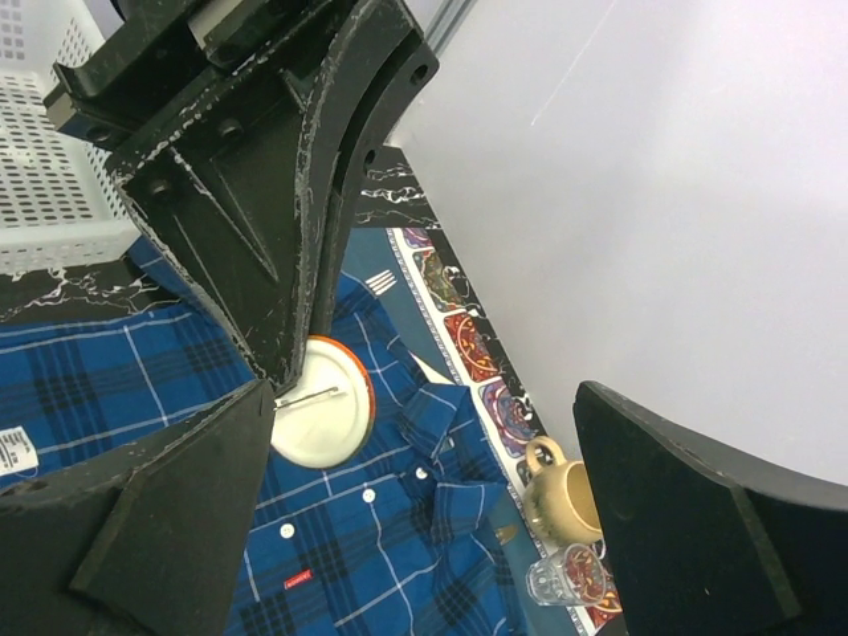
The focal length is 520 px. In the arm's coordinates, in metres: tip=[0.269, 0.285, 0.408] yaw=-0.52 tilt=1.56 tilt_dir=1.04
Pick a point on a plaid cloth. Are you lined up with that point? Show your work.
Plaid cloth: at (378, 543)
Going straight down, the gripper lands at: (161, 612)
Gap right in the image ≈ 0.178 m
Gap up in the image ≈ 0.075 m
Image right, in the arm's axes = (cos(yaw), sin(yaw)) = (cos(-0.52), sin(-0.52)) = (0.868, -0.497)
Image up, in the arm's axes = (-sin(yaw), cos(yaw)) = (0.497, 0.868)
Move = gap right × image right + gap up × image up = 0.178 × (0.868, -0.497) + 0.075 × (0.497, 0.868) = (0.192, -0.023) m
Target = tip + move = (0.269, 0.285) + (0.192, -0.023) = (0.461, 0.262) m
Distance to move = √(0.192² + (-0.023)²) = 0.193 m
Lined up (within 0.02 m)? 0.193 ≥ 0.02, so no
